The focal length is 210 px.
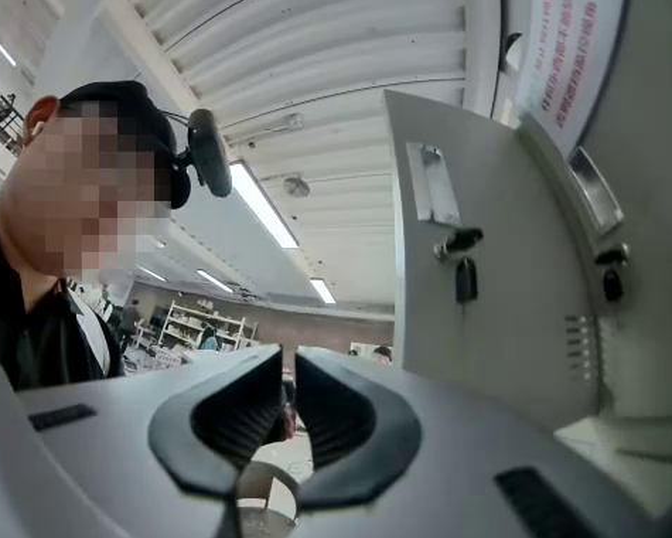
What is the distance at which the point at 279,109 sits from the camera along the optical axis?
1224mm

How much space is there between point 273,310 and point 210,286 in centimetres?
170.1

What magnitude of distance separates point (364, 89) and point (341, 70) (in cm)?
18.7

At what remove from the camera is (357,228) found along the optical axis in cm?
247.1

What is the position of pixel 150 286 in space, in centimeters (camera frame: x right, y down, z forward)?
(-491.6, 59.7, 449.3)

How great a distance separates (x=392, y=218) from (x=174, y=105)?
218.1 cm

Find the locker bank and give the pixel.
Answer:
(658, 166)

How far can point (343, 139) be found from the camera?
4.739 ft

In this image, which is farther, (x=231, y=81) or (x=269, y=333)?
(x=269, y=333)

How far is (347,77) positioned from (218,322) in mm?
5362

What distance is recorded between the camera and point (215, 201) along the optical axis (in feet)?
7.28

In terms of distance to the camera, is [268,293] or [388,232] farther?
[268,293]

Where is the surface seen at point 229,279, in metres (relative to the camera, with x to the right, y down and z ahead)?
(-2.298, 0.266, 4.325)

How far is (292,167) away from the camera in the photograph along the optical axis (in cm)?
171.9

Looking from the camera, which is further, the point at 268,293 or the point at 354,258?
the point at 268,293

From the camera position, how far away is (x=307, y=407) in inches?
3.97

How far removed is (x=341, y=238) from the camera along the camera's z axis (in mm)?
2710

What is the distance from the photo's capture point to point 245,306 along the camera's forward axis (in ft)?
16.53
